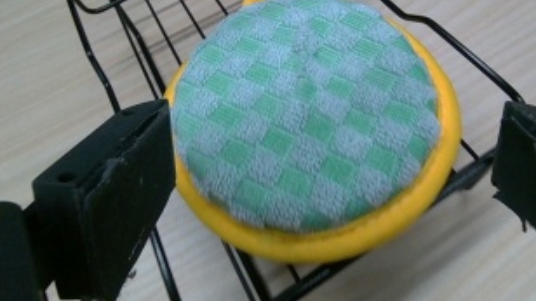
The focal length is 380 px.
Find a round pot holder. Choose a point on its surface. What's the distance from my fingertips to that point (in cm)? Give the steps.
Where the fingertips would meet: at (331, 124), depth ≈ 11.4 cm
Round pot holder: at (310, 94), depth ≈ 14.2 cm
Forward = object depth - fingertip depth = 14.2 - 11.4 = 2.8 cm
Right of the fingertips ≈ -0.5 cm
Down from the fingertips ≈ -0.9 cm
Straight-line distance = √(forward² + right² + down²) = √(2.8² + (-0.5)² + (-0.9)²) = 3.0 cm
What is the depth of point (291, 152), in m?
0.13
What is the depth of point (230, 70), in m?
0.15
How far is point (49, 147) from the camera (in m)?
0.22
